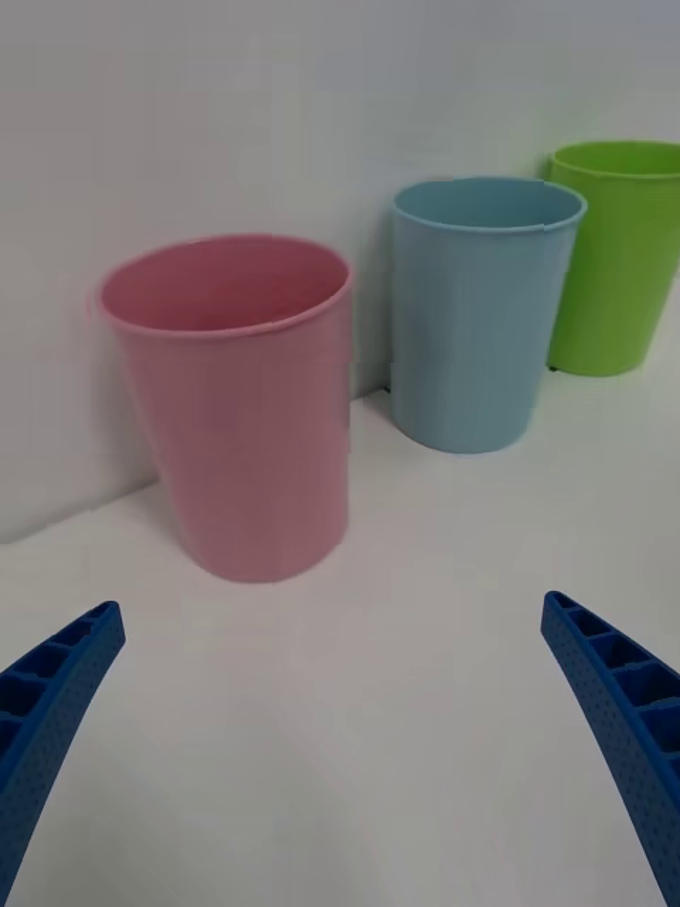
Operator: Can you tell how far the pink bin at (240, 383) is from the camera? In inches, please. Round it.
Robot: About 13 inches.
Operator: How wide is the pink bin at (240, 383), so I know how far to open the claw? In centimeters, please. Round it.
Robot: Maybe 14 centimeters.
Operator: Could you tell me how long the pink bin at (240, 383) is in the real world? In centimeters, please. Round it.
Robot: That's around 26 centimeters.
